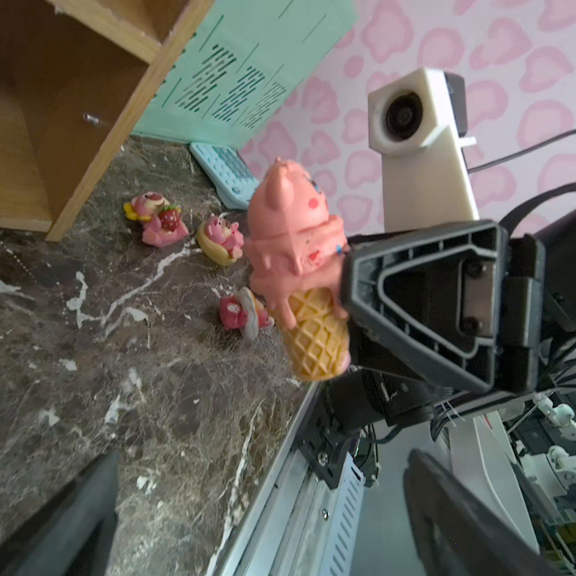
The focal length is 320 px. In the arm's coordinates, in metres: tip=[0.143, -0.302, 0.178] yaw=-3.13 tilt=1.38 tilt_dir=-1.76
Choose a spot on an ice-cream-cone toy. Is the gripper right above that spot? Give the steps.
Ice-cream-cone toy: pixel (295, 246)
Where the gripper would land: (38, 556)
Error right in the picture ≈ -0.024 m (as if seen from straight overhead; perspective puts the point's pixel right of the landing spot)
Error up in the picture ≈ 0.044 m
Picture right, in the arm's axes = (cos(yaw), sin(yaw)) = (cos(-3.13), sin(-3.13)) = (-1.000, -0.012)
Picture up, in the arm's axes = (-sin(yaw), cos(yaw)) = (0.012, -1.000)
Move = error right * picture right + error up * picture up = -0.024 * (-1.000, -0.012) + 0.044 * (0.012, -1.000) = (0.025, -0.044) m
New position = tip + move = (0.143, -0.302) + (0.025, -0.044) = (0.168, -0.346) m
Distance to move = sqrt(0.025^2 + (-0.044)^2) = 0.051 m
Lined up (within 0.02 m)? 0.051 >= 0.02, so no
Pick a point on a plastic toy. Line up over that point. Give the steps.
Plastic toy: pixel (218, 234)
Where the gripper would land: (38, 556)
Error right in the picture ≈ 0.049 m
Error up in the picture ≈ 0.293 m
Picture right, in the arm's axes = (cos(yaw), sin(yaw)) = (cos(-3.13), sin(-3.13)) = (-1.000, -0.012)
Picture up, in the arm's axes = (-sin(yaw), cos(yaw)) = (0.012, -1.000)
Move = error right * picture right + error up * picture up = 0.049 * (-1.000, -0.012) + 0.293 * (0.012, -1.000) = (-0.045, -0.294) m
New position = tip + move = (0.143, -0.302) + (-0.045, -0.294) = (0.098, -0.596) m
Distance to move = sqrt((-0.045)^2 + (-0.294)^2) = 0.297 m
Lined up before the move (within 0.02 m)? 0.297 >= 0.02, so no
